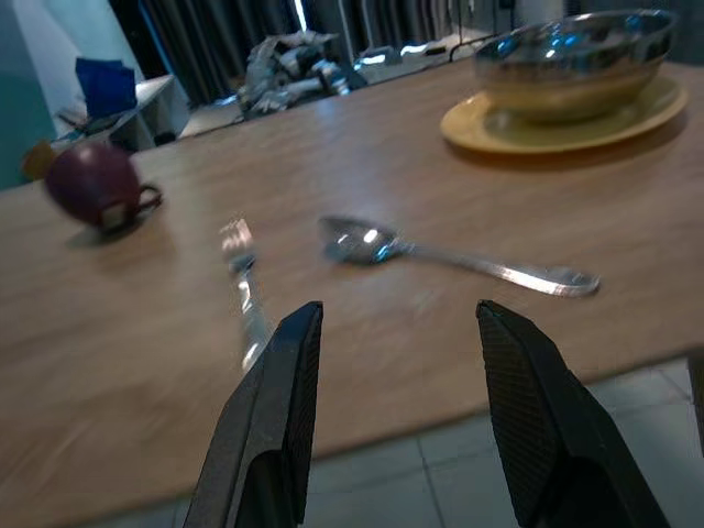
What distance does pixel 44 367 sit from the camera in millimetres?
267

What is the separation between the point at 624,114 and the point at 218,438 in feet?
1.26

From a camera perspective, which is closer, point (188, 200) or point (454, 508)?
point (188, 200)

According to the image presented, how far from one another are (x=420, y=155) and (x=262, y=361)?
350mm

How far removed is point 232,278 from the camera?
11.81 inches

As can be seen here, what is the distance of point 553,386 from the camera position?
74mm

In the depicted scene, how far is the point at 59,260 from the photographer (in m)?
0.40

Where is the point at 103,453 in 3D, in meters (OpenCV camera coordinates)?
(-0.111, 0.087, 0.201)

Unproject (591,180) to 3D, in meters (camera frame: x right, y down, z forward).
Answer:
(0.158, -0.052, 0.296)

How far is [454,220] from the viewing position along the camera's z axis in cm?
29.7

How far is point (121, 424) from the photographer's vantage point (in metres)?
0.21

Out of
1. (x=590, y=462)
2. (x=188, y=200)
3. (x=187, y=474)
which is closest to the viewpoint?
(x=590, y=462)

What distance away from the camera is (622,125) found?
1.091ft

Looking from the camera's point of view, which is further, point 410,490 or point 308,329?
point 410,490

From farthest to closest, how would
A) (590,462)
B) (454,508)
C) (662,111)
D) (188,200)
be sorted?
(454,508) > (188,200) > (662,111) > (590,462)

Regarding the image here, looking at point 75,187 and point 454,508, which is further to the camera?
point 454,508

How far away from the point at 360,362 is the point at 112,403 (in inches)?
5.04

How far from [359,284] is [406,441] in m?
0.10

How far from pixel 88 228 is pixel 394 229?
32.7cm

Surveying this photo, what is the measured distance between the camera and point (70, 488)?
19.0 cm

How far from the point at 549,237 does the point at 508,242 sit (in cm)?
2.2

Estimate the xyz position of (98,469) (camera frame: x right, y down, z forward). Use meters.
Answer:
(-0.110, 0.091, 0.195)

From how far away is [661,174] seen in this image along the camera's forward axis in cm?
28.3
